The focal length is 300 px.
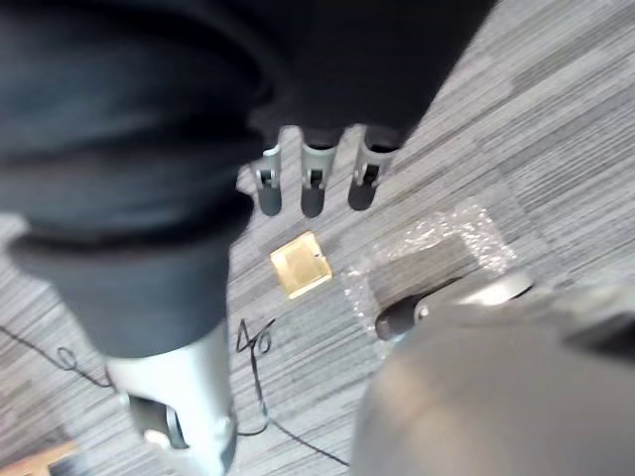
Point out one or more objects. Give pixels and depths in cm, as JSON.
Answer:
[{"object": "brass floor plate", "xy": [301, 266], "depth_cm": 65.0}]

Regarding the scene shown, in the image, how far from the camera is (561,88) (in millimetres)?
566

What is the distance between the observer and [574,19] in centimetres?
57.0

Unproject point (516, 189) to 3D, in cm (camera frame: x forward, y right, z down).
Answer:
(57.2, 39.2, -11.4)

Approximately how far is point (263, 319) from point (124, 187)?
0.642 metres

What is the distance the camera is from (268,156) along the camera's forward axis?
12.1 centimetres

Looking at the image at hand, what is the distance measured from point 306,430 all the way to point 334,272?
331mm

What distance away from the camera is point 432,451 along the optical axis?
12.0 centimetres

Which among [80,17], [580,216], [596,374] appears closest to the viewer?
[80,17]

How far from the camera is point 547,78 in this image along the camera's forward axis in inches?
22.65

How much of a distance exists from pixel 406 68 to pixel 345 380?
61.9 cm

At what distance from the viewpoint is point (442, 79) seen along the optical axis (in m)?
0.062

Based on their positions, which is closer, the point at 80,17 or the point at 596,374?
the point at 80,17

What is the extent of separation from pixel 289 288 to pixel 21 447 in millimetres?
954

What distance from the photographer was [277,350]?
2.117 feet

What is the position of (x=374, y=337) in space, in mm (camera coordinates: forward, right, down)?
(589, 125, 174)

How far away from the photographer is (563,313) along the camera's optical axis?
0.497ft
